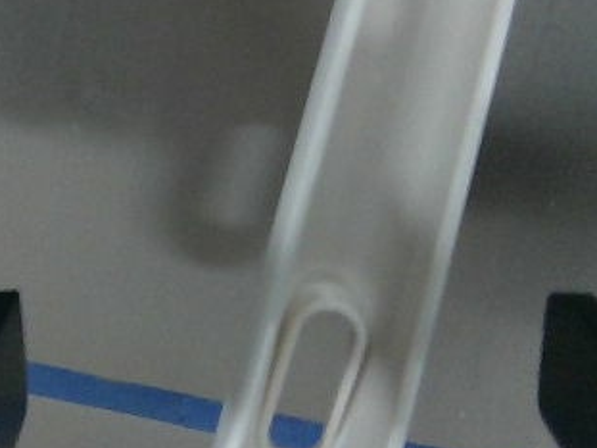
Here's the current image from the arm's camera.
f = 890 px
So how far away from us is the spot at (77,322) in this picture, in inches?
9.4 in
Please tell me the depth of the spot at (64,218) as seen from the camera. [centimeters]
23.2 cm
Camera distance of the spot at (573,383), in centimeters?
14.0 cm
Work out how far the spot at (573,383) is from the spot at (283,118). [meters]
0.113 m
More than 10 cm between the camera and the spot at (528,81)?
Yes
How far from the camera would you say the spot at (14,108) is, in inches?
8.9 in
